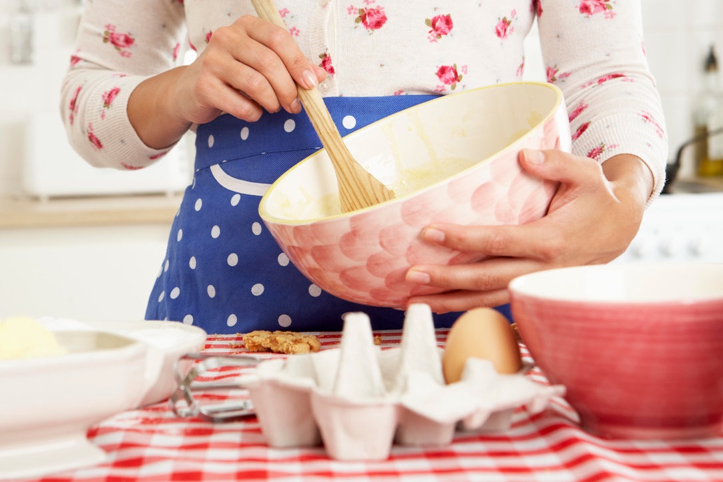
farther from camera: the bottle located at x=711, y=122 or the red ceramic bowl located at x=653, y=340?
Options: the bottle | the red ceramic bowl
the bottle
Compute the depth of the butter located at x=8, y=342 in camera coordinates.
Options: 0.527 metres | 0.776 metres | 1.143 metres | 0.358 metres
0.776 metres
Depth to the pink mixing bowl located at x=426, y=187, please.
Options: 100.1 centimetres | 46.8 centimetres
100.1 centimetres
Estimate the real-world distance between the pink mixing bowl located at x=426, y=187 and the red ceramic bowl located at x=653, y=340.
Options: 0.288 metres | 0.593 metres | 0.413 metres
0.288 metres
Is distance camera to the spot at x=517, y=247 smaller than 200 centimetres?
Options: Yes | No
Yes
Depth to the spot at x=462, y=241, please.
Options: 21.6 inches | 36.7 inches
36.7 inches
